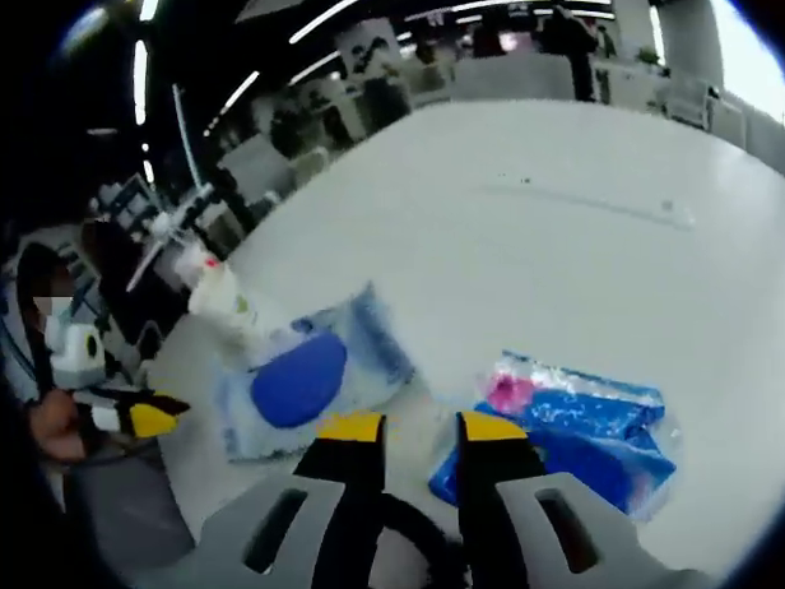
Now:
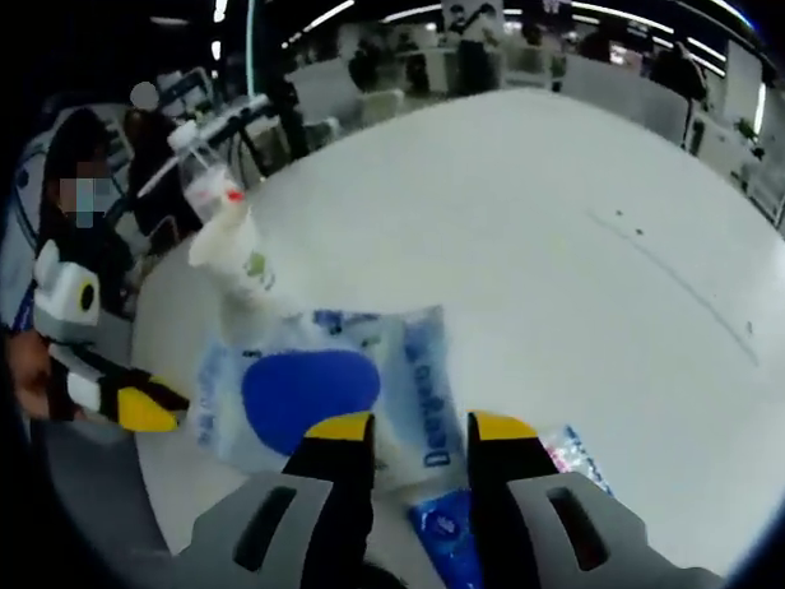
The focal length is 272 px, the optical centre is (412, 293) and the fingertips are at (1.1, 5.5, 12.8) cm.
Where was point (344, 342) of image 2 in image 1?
[315, 332]
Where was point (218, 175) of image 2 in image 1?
[195, 249]
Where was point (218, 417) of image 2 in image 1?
[236, 426]
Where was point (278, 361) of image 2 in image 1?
[273, 366]
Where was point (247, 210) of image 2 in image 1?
[225, 267]
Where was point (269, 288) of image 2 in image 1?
[255, 322]
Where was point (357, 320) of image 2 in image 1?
[320, 315]
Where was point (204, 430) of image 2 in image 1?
[229, 440]
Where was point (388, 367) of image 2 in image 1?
[348, 336]
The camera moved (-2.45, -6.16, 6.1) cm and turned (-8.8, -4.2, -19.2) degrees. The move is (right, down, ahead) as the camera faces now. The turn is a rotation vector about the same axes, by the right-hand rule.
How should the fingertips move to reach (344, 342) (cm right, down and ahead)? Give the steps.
In image 1: (315, 332)
Lens distortion: small
Corrected for the turn = (315, 332) rotated by (8.8, 4.2, 19.2) degrees = (336, 260)
Disparity in y = 260 - 342 = -82 px
Pixels from centre = 260 - 293 = -33 px
Depth = (focal length * move down - pixels from centre * move ahead) / disparity = (272 * (-6.16) - (-33) * 6.1) / (-82) = (-1675.52 - (-201.3)) / (-82) = -1474.22 / (-82) = 18.0 cm
Right of the camera ~ -4.6 cm
Down from the camera ~ 3.4 cm
From the fingertips = (right, down, depth) - fingertips = (-4.6, 3.4, 18.0) - (1.1, 5.5, 12.8) = (-5.7, -2.1, 5.2) cm
Between the fingers? no
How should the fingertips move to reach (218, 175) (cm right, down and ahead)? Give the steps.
In image 1: (195, 249)
Lens distortion: too large to triangulate
Estimated depth ~ 19.4 cm
Right of the camera ~ -18.7 cm
Down from the camera ~ -11.4 cm
From the fingertips = (right, down, depth) - fingertips = (-18.7, -11.4, 19.4) - (1.1, 5.5, 12.8) = (-19.8, -16.9, 6.6) cm
Between the fingers? no
